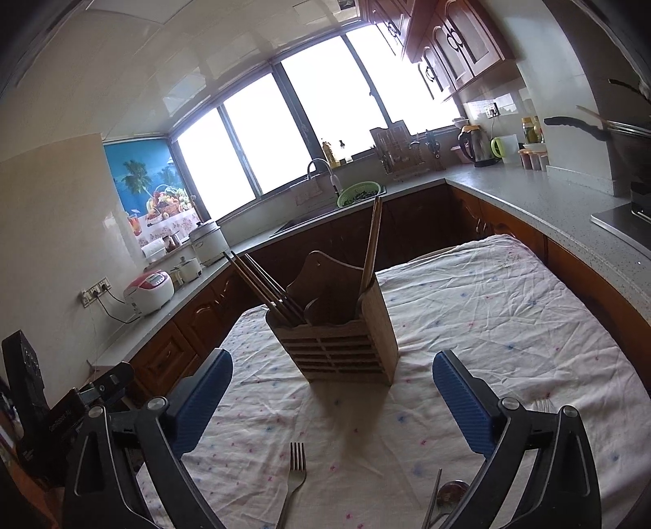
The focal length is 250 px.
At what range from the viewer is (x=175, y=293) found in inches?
54.06

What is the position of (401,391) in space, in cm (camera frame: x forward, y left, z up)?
(29.5, -9.2, -14.6)

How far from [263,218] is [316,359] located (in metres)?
1.968

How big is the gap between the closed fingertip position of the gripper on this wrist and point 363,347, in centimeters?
17.4

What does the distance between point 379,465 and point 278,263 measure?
149.5 cm

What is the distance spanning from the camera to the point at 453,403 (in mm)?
84

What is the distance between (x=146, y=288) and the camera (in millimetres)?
1091

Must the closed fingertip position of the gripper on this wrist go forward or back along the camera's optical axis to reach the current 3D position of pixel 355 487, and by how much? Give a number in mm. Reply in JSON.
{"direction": "forward", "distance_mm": 67}

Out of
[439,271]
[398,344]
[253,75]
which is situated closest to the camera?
[398,344]

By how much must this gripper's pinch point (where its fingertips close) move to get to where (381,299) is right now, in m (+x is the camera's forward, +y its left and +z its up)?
(0.184, -0.062, 0.011)

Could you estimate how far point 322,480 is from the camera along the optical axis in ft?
0.705

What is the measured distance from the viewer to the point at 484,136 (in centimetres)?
105.8

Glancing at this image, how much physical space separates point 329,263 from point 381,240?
45.40 inches

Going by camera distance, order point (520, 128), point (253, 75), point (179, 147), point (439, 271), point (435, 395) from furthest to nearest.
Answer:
point (179, 147) > point (253, 75) > point (520, 128) > point (439, 271) > point (435, 395)

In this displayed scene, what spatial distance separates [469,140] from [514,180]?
60.7 cm

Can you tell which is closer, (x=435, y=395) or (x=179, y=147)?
(x=435, y=395)

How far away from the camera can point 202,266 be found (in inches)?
69.53

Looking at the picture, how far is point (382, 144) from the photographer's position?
1.511m

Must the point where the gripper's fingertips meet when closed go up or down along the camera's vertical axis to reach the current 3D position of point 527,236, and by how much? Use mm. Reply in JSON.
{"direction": "up", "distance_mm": 149}

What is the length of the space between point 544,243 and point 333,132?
1883 mm

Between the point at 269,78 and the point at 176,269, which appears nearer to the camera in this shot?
the point at 176,269

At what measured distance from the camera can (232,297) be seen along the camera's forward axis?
1.526 metres

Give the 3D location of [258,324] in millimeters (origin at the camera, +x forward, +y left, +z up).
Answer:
(642, 191, -119)

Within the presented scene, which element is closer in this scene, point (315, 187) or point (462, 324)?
point (462, 324)

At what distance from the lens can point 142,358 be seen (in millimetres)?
822

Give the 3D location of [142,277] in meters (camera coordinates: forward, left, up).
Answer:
(1.160, 1.099, 0.010)

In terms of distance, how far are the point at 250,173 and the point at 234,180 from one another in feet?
0.627
